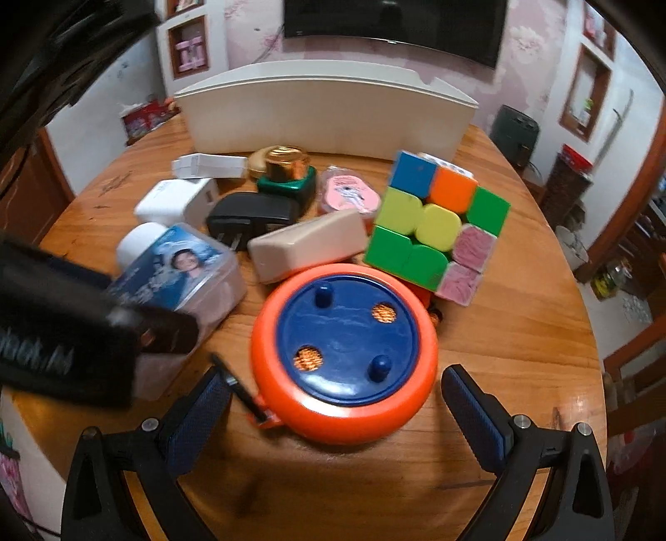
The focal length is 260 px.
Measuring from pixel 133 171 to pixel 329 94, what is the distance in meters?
0.26

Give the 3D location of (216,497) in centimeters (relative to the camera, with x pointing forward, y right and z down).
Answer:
(7.6, -5.2, 8.8)

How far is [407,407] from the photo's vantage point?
7.8cm

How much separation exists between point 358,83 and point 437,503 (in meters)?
0.29

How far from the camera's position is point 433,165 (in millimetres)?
92

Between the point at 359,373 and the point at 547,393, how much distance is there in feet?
0.41

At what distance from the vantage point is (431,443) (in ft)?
0.32

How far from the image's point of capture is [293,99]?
182 mm

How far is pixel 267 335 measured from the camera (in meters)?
0.09

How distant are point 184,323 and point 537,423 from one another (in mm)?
183

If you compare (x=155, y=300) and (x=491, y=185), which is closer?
(x=155, y=300)

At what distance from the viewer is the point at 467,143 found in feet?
0.97

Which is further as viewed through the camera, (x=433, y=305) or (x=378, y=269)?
(x=433, y=305)

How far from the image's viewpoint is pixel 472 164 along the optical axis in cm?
25.1

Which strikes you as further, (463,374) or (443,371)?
(443,371)

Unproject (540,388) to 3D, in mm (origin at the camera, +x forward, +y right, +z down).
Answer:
(107, 119, 55)

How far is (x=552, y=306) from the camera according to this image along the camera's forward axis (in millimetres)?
141
